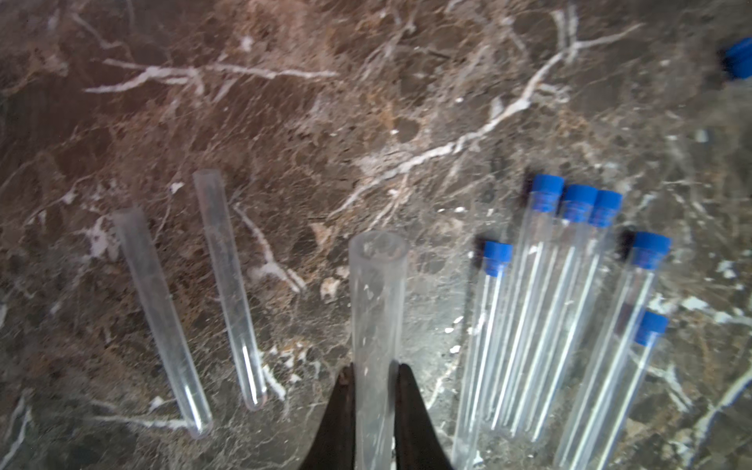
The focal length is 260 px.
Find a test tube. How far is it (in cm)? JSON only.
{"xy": [129, 219], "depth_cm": 17.8}
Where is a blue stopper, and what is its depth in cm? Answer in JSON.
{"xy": [654, 324], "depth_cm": 16.2}
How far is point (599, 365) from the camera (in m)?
0.177
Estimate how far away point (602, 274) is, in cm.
17.5
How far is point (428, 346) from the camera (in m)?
0.179
